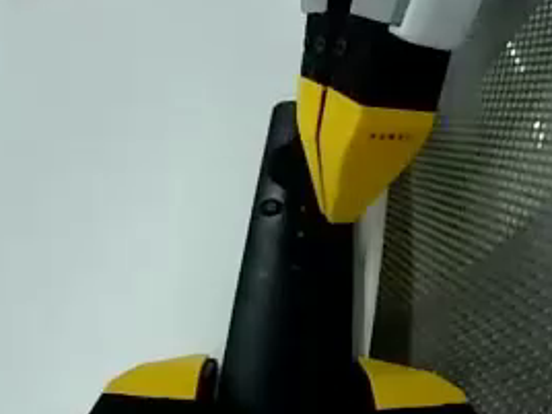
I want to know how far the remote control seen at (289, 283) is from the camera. Roughly 12.5 centimetres.
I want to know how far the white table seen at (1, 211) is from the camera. Roughly 18.1 centimetres.
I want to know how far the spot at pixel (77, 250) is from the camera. Roughly 16.8 centimetres.
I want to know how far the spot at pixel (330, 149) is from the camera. Roughly 12.9 centimetres.
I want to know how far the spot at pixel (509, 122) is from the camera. Roughly 14.9 centimetres.
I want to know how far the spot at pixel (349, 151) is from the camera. Roughly 12.2 centimetres.
